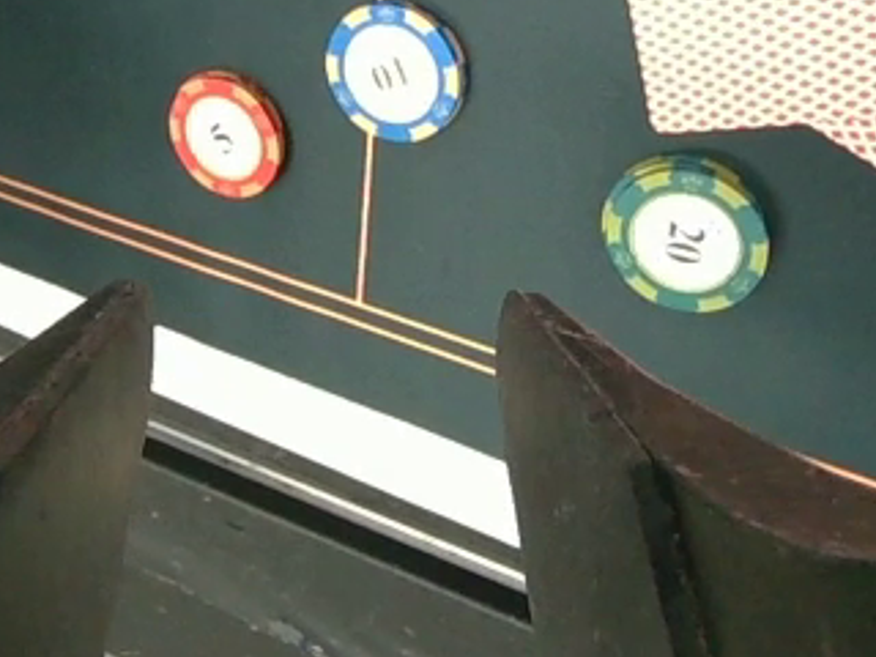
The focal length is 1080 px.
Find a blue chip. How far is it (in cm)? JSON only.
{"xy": [392, 69], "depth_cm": 29.4}
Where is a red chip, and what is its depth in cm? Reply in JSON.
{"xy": [225, 132], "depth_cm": 33.1}
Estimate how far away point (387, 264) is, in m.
0.33
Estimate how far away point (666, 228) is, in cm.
27.1
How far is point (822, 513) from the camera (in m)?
0.07
